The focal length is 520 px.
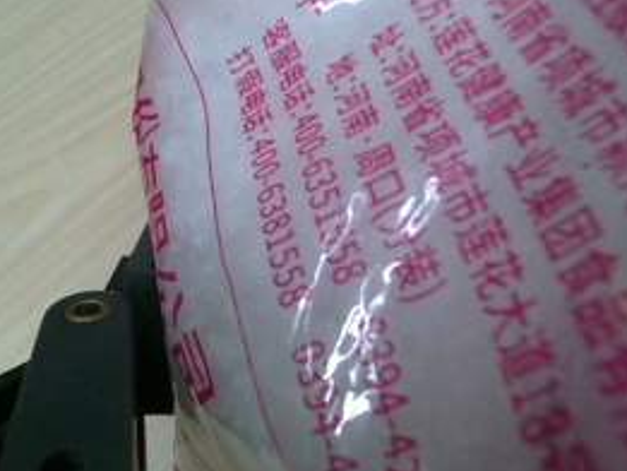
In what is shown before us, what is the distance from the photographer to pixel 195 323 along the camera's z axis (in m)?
0.076

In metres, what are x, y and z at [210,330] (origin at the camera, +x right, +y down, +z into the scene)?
(-0.015, 0.014, 0.074)

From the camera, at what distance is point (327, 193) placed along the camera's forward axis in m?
0.070

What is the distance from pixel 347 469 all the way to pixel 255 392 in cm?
1.5

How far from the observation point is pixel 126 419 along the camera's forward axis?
5.9cm

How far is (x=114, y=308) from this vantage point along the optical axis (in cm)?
8.1

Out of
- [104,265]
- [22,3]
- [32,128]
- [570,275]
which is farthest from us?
[22,3]

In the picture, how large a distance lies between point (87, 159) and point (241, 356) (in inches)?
5.21

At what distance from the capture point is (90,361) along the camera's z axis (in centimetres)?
6.8

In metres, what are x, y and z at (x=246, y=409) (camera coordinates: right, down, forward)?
(-0.009, 0.023, 0.069)

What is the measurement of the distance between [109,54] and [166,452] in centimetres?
15.6

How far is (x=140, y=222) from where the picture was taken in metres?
0.160

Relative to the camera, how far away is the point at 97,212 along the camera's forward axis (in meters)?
0.163

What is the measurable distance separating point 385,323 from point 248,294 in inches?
0.80

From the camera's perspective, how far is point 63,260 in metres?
0.156

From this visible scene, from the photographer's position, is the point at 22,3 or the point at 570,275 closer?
the point at 570,275

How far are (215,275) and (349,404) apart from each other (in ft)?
0.089

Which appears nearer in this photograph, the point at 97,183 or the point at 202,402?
the point at 202,402

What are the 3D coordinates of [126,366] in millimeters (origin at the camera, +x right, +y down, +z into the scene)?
(-25, 17, 68)

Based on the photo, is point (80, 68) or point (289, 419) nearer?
point (289, 419)

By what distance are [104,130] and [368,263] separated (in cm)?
14.8

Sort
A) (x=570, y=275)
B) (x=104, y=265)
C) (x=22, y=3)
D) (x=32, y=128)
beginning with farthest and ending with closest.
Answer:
(x=22, y=3) → (x=32, y=128) → (x=104, y=265) → (x=570, y=275)

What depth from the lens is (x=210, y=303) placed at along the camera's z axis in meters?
0.075
